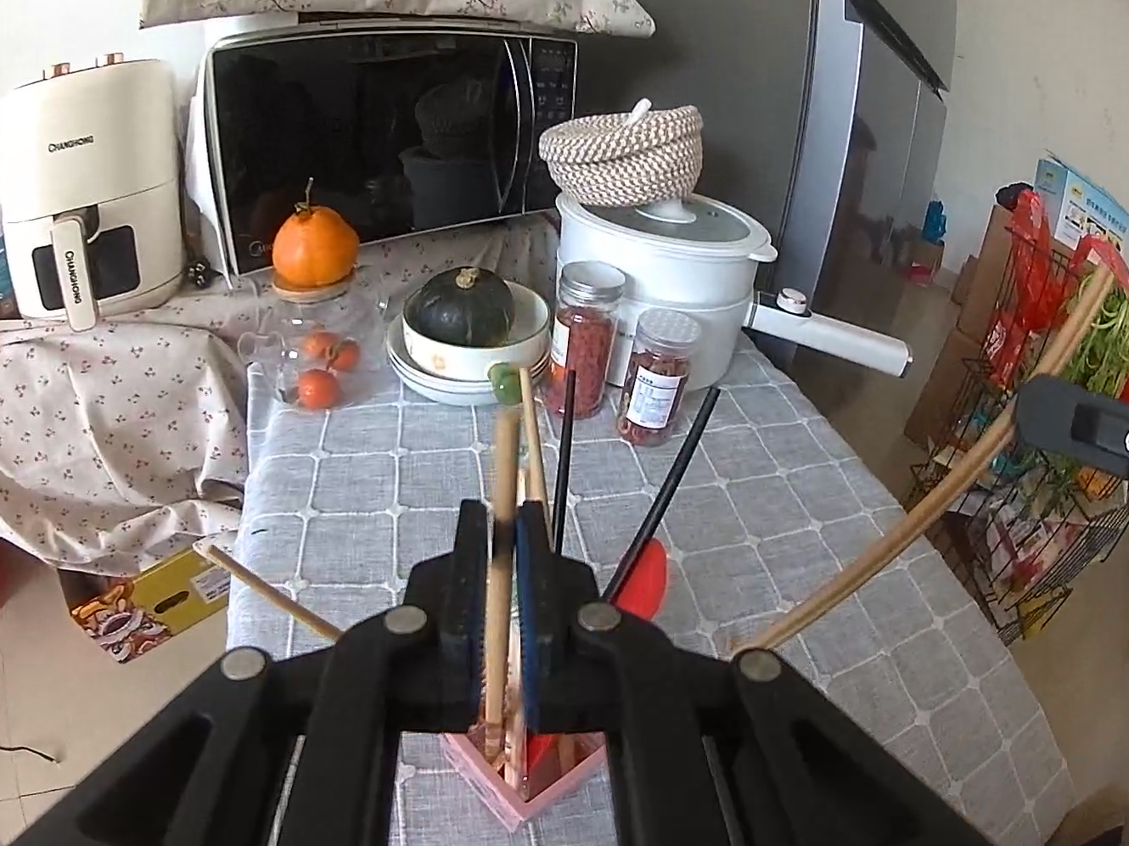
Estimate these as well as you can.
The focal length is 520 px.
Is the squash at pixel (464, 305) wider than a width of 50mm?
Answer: Yes
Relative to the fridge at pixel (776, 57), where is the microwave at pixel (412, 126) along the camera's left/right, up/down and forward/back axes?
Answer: Left 455mm, down 140mm and forward 12mm
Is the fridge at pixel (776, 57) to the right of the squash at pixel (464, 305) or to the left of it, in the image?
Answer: Right
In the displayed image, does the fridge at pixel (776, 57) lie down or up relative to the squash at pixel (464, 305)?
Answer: Up
